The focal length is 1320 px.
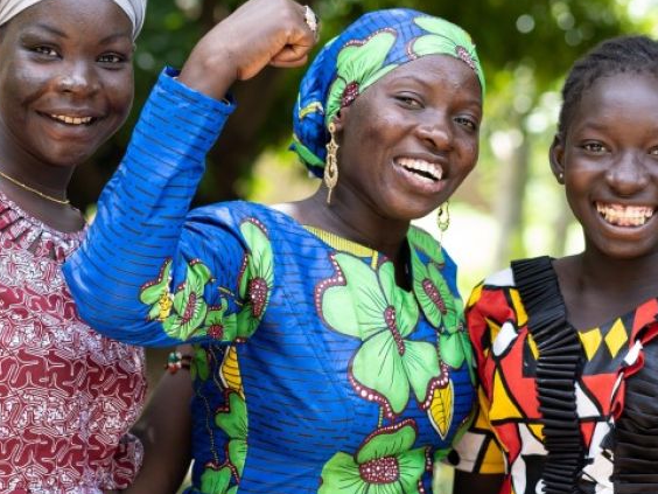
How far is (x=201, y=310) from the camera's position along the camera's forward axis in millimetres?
2373

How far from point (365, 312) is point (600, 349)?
18.8 inches

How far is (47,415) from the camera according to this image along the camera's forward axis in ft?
7.95

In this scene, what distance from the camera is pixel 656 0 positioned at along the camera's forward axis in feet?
38.1

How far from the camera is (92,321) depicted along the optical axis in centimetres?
223

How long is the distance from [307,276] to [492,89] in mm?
8985

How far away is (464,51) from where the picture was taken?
2747 millimetres

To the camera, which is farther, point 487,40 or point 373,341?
point 487,40

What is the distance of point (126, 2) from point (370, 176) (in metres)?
0.60

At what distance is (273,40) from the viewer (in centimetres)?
230

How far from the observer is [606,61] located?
2.76 meters

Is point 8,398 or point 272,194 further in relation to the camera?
point 272,194

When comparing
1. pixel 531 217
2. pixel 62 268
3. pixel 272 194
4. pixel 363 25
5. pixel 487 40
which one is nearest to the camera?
pixel 62 268

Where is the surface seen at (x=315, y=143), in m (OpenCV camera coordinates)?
(-0.03, -0.23, 2.88)

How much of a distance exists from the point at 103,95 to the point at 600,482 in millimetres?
1221

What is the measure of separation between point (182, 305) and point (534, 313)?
83 cm

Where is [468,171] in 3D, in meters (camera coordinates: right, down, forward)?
(0.29, -0.16, 2.75)

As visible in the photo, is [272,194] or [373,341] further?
[272,194]

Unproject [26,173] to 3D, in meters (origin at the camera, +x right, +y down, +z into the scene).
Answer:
(-0.60, -0.15, 2.59)

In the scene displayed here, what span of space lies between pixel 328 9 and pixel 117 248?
8019 mm

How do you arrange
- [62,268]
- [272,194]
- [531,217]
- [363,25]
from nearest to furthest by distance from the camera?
[62,268]
[363,25]
[272,194]
[531,217]

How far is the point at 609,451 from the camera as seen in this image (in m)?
2.57

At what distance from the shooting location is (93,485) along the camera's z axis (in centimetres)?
257
